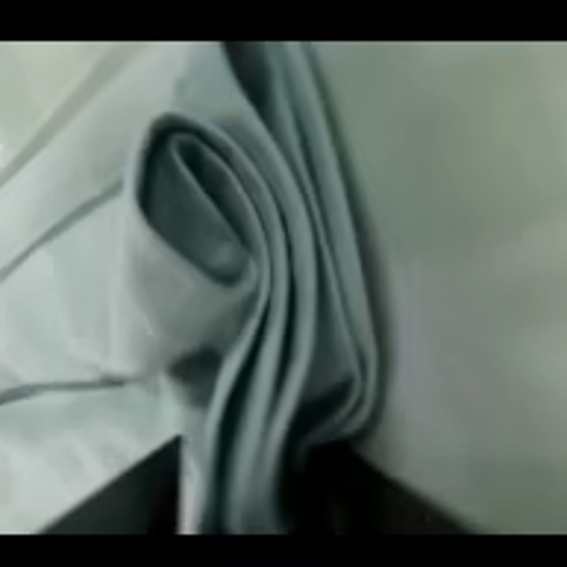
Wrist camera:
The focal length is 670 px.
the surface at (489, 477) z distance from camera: 0.14 meters
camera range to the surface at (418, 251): 0.14 meters
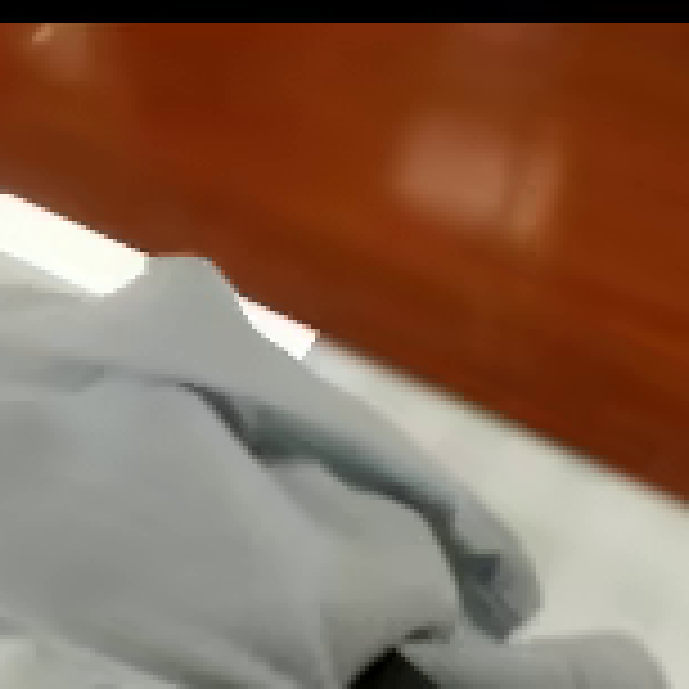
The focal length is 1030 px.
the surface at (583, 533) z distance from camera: 0.70 meters
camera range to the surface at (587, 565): 0.69 meters
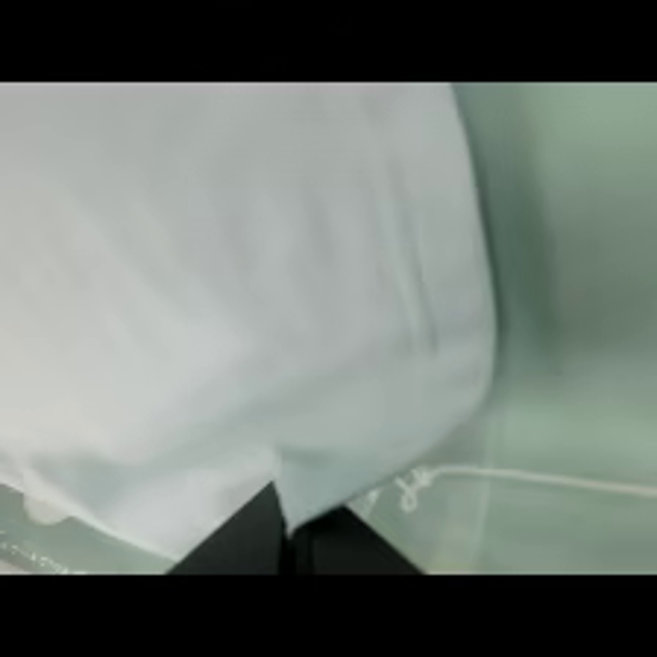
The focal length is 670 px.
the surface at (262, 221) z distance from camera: 0.18 meters
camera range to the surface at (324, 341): 0.19 meters
